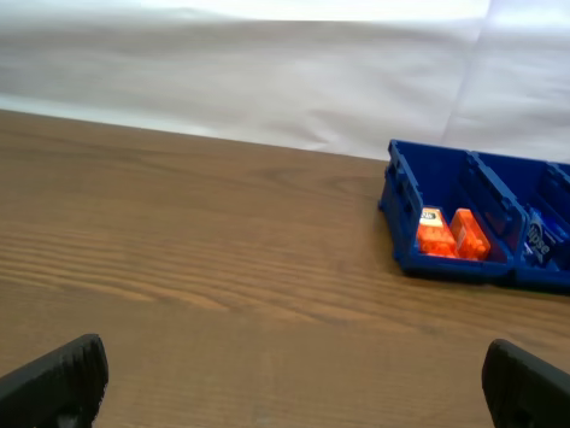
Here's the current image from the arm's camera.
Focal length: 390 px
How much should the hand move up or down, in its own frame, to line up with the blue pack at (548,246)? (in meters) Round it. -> 0.13 m down.
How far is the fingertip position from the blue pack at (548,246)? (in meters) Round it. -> About 0.41 m.
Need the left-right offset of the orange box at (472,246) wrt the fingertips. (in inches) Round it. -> 6 in to the right.
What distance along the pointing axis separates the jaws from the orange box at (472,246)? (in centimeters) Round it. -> About 26 cm.
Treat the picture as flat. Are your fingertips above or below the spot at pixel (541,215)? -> Below.
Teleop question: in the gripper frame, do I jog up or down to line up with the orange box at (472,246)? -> Down.
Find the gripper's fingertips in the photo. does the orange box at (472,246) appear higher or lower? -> Higher.
